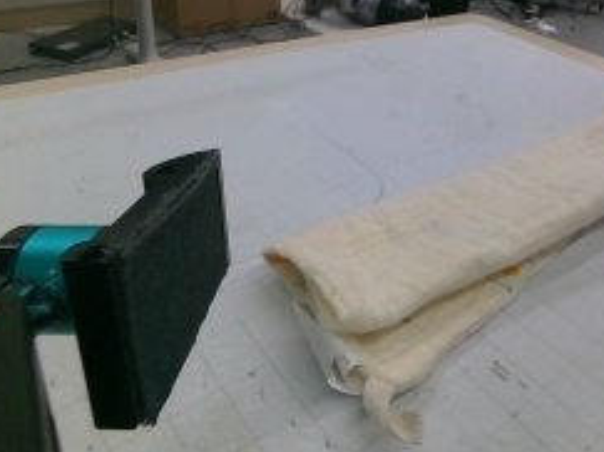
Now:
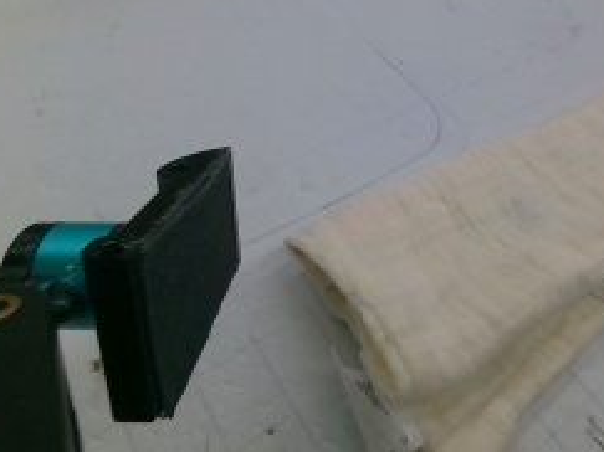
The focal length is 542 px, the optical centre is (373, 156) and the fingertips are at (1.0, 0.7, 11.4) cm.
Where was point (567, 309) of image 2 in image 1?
[475, 290]
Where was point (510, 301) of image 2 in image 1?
[425, 275]
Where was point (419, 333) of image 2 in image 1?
[357, 292]
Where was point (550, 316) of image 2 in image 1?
[460, 291]
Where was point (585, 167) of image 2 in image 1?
[487, 199]
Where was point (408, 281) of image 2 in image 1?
[351, 267]
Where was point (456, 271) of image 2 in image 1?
[387, 264]
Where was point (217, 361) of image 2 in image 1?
[211, 333]
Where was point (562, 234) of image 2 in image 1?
[466, 237]
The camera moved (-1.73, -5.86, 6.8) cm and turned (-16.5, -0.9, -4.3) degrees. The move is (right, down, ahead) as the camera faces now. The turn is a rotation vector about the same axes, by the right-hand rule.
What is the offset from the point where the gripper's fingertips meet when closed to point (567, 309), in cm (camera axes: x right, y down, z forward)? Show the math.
Same point in image 1: (475, 290)
Lens distortion: small
With the camera's turn undone = (475, 290) rotated by (16.5, 0.9, 4.3) degrees = (476, 139)
Disparity in y = 139 - 309 = -170 px
Pixels from centre = 139 - 156 = -17 px
Depth = (focal length * move down - pixels from centre * move ahead) / disparity = (542 * (-5.86) - (-17) * 6.8) / (-170) = (-3176.12 - (-115.6)) / (-170) = -3060.52 / (-170) = 18.0 cm
Right of the camera = (x - centre x) * depth / focal length = (567 - 373) * 18.0 / 542 = 6.4 cm
Down from the camera = (y - centre y) * depth / focal length = (309 - 156) * 18.0 / 542 = 5.1 cm
From the fingertips = (right, down, depth) - fingertips = (6.4, 5.1, 18.0) - (1.0, 0.7, 11.4) = (5.4, 4.4, 6.6) cm
Is that point where the fingertips would close? no
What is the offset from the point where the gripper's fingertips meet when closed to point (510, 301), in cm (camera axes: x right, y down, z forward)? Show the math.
Same point in image 1: (425, 275)
Lens distortion: small
With the camera's turn undone = (425, 275) rotated by (16.5, 0.9, 4.3) degrees = (429, 121)
Disparity in y = 121 - 301 = -180 px
Pixels from centre = 121 - 156 = -35 px
Depth = (focal length * move down - pixels from centre * move ahead) / disparity = (542 * (-5.86) - (-35) * 6.8) / (-180) = (-3176.12 - (-238)) / (-180) = -2938.12 / (-180) = 16.3 cm
Right of the camera = (x - centre x) * depth / focal length = (510 - 373) * 16.3 / 542 = 4.1 cm
Down from the camera = (y - centre y) * depth / focal length = (301 - 156) * 16.3 / 542 = 4.4 cm
From the fingertips = (right, down, depth) - fingertips = (4.1, 4.4, 16.3) - (1.0, 0.7, 11.4) = (3.1, 3.7, 4.9) cm
Is that point where the fingertips would close? no
